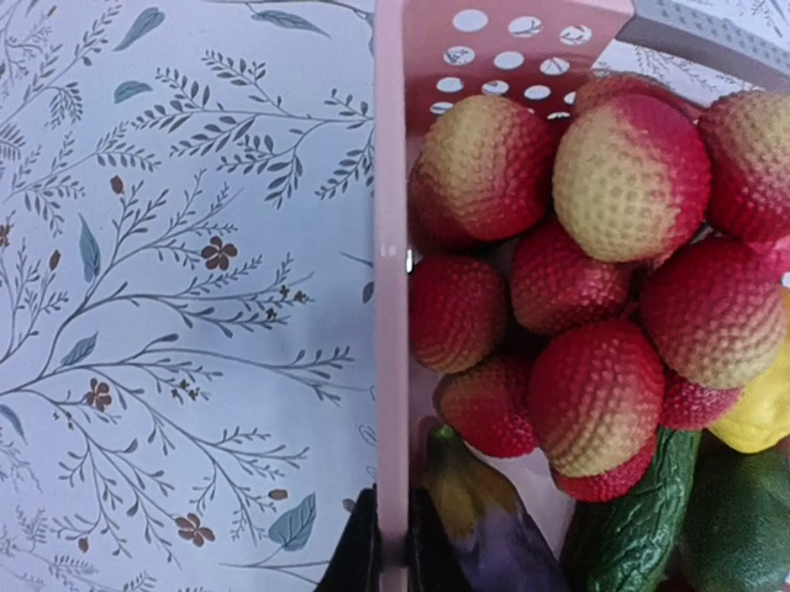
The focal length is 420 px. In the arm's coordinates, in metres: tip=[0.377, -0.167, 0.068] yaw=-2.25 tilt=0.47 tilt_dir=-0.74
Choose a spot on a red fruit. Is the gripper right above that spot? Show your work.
Red fruit: at (457, 292)
Going straight down, the gripper lands at: (388, 426)
Gap right in the image ≈ 0.018 m
Gap up in the image ≈ 0.052 m
Image right, in the arm's axes = (cos(yaw), sin(yaw)) = (cos(-2.25), sin(-2.25)) = (-0.628, -0.778)
Image up, in the arm's axes = (-sin(yaw), cos(yaw)) = (0.778, -0.628)
Move = gap right × image right + gap up × image up = 0.018 × (-0.628, -0.778) + 0.052 × (0.778, -0.628) = (0.029, -0.047) m
New position = tip + move = (0.377, -0.167) + (0.029, -0.047) = (0.406, -0.214) m
Length of the move = √(0.029² + (-0.047)²) = 0.055 m
Lined up (within 0.02 m)? 0.055 ≥ 0.02, so no
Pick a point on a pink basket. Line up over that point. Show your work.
Pink basket: at (442, 49)
Going straight down, the gripper lands at: (388, 426)
Gap right in the image ≈ 0.014 m
Gap up in the image ≈ 0.118 m
Image right, in the arm's axes = (cos(yaw), sin(yaw)) = (cos(-2.25), sin(-2.25)) = (-0.628, -0.778)
Image up, in the arm's axes = (-sin(yaw), cos(yaw)) = (0.778, -0.628)
Move = gap right × image right + gap up × image up = 0.014 × (-0.628, -0.778) + 0.118 × (0.778, -0.628) = (0.083, -0.085) m
New position = tip + move = (0.377, -0.167) + (0.083, -0.085) = (0.460, -0.252) m
Length of the move = √(0.083² + (-0.085)²) = 0.119 m
Lined up already (within 0.02 m)? 0.119 ≥ 0.02, so no
